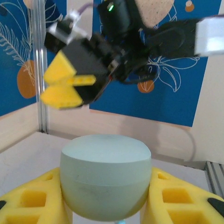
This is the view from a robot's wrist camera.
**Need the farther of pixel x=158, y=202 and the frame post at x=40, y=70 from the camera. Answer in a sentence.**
Comparing how far pixel x=158, y=202 and the frame post at x=40, y=70 are from the camera, the farther is the frame post at x=40, y=70.

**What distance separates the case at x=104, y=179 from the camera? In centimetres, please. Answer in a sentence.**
The case at x=104, y=179 appears at a camera distance of 6.4 cm.

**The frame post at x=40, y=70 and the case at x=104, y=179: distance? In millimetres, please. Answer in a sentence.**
As the crow flies, the frame post at x=40, y=70 to the case at x=104, y=179 is 819 mm.

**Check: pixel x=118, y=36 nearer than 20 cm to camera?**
No.

